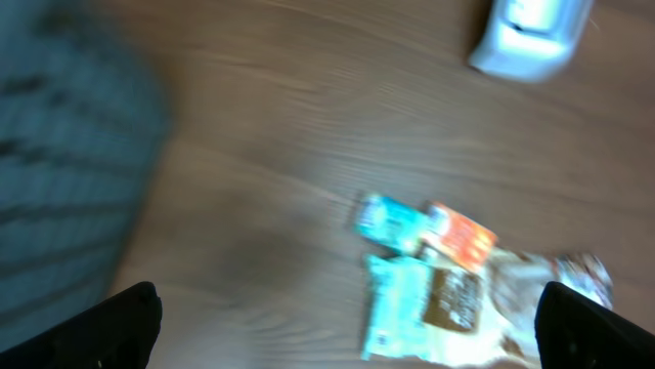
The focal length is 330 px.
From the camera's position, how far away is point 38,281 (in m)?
0.29

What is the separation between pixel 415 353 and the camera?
396 millimetres

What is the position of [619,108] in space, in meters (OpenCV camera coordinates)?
(0.400, -0.106, 0.453)

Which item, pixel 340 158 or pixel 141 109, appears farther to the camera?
pixel 340 158

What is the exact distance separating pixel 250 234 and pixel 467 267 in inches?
10.31

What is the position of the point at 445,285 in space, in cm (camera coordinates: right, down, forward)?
(14.2, 12.1, 40.1)

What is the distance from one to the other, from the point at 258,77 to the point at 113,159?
19.0 cm

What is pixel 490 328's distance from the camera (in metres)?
0.40

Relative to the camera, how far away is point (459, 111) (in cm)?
43.5

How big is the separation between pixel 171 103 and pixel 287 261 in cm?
24.2

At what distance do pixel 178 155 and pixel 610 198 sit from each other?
0.57 meters

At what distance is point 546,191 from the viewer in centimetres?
43.7

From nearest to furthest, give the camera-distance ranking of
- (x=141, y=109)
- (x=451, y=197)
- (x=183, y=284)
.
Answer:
(x=141, y=109) → (x=183, y=284) → (x=451, y=197)

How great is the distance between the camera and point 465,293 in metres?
0.40

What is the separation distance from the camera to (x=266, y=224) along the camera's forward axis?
0.41 m

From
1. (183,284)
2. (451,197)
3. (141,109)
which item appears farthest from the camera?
(451,197)

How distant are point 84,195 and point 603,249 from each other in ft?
2.01

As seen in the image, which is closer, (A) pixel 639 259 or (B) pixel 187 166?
(B) pixel 187 166

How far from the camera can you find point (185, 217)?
1.314 ft

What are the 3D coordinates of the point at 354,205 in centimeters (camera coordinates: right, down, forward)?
(3.2, 2.5, 41.7)

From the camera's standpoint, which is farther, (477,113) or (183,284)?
(477,113)

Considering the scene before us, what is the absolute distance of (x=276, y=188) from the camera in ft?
1.35

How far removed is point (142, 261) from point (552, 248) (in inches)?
20.34
